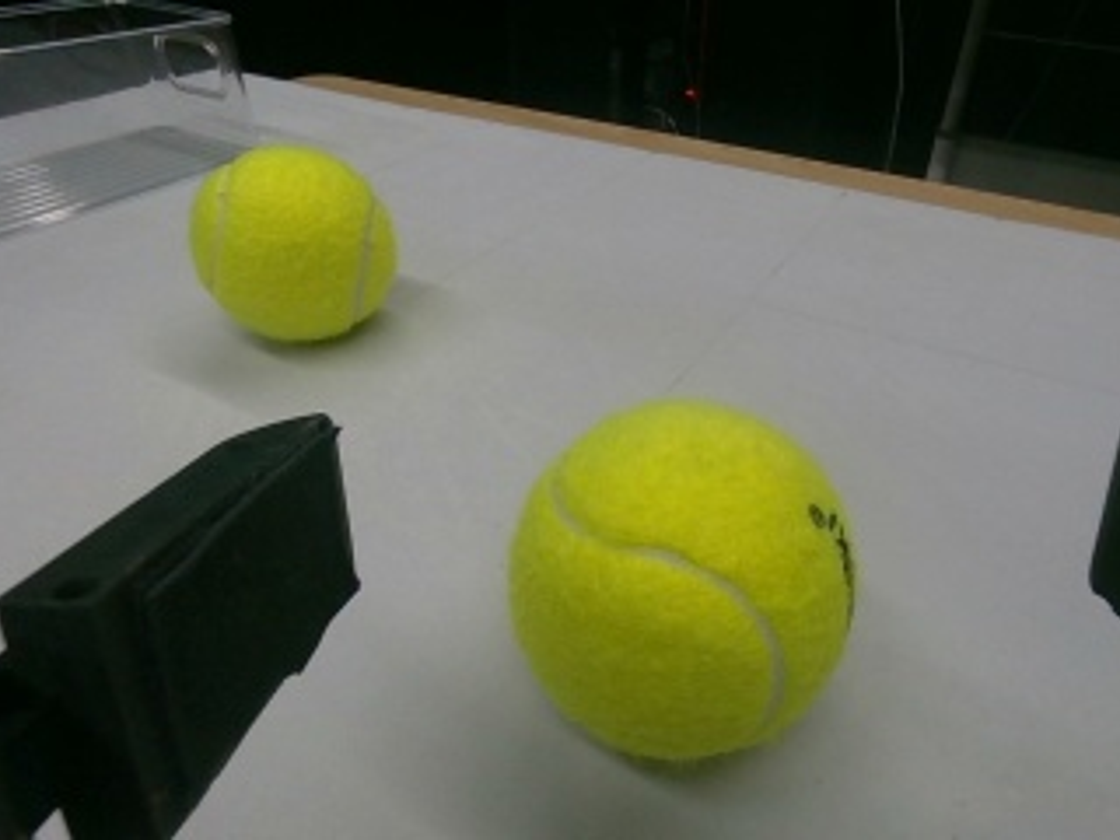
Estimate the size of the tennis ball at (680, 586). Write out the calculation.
Physical size ~ 6.2 cm
Endpoints: (680, 400), (680, 761)
Size in pixels = 761 - 400 = 361 px
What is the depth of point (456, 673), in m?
0.165
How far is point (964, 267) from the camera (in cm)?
34.0
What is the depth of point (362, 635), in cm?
17.2
